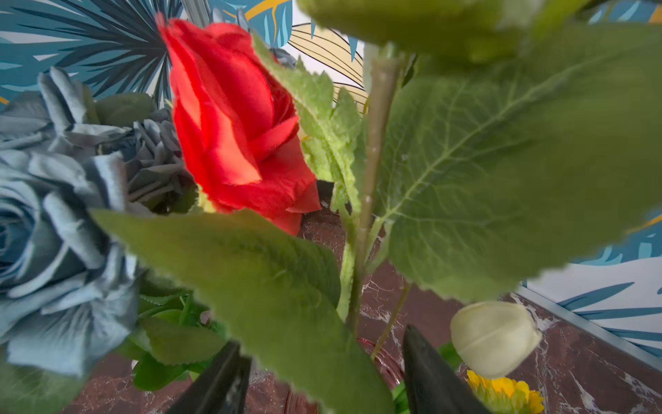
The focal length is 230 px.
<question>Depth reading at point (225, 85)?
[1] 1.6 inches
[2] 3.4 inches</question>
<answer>[2] 3.4 inches</answer>
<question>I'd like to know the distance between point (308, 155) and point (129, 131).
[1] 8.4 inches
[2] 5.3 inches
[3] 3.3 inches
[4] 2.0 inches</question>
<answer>[2] 5.3 inches</answer>
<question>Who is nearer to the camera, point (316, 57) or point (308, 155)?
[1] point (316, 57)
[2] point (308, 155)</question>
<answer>[2] point (308, 155)</answer>
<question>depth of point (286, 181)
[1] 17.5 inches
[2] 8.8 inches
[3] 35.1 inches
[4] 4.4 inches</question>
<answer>[4] 4.4 inches</answer>
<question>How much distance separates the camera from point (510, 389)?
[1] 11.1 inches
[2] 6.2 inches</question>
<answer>[1] 11.1 inches</answer>
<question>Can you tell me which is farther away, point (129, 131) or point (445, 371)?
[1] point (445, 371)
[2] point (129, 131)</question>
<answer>[2] point (129, 131)</answer>
